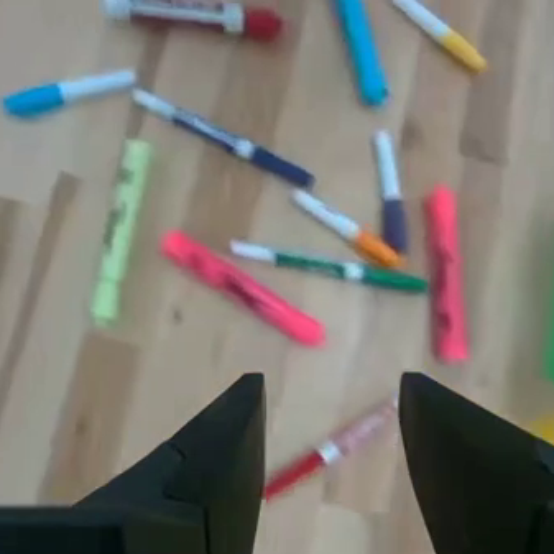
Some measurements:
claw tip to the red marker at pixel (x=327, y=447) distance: 25.3 cm.
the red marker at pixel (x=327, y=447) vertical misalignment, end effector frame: Down by 15.8 cm.
